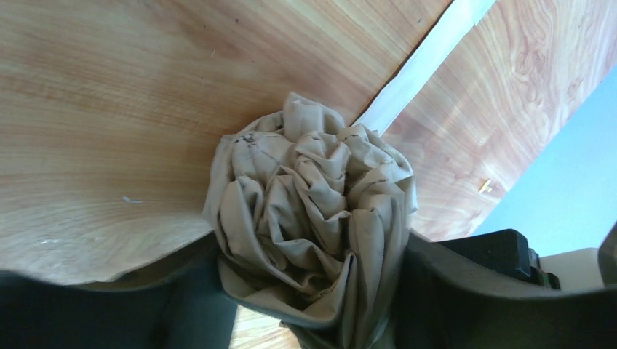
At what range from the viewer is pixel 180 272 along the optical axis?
7.3 centimetres

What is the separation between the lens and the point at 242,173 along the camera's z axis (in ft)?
0.321

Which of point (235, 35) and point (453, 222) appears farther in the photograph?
point (453, 222)

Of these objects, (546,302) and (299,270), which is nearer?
(546,302)

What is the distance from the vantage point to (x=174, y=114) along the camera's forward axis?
0.327ft

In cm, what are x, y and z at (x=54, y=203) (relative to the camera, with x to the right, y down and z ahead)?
(-7.7, 0.8, 9.2)

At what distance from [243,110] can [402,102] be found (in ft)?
0.333

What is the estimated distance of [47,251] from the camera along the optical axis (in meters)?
0.100

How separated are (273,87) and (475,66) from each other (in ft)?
0.527

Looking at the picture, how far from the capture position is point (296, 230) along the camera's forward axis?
0.096 m

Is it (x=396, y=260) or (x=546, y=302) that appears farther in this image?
(x=396, y=260)

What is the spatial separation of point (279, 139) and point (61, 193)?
0.219 ft

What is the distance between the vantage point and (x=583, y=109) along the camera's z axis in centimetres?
58.6

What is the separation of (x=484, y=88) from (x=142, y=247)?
251mm

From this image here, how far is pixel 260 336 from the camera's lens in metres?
0.085

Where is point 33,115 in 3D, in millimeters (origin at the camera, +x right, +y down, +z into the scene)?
(-70, -16, 77)

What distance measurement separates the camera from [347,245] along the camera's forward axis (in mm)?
94

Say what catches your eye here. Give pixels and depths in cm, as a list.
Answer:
- bunched canopy (312, 211): 9.2 cm
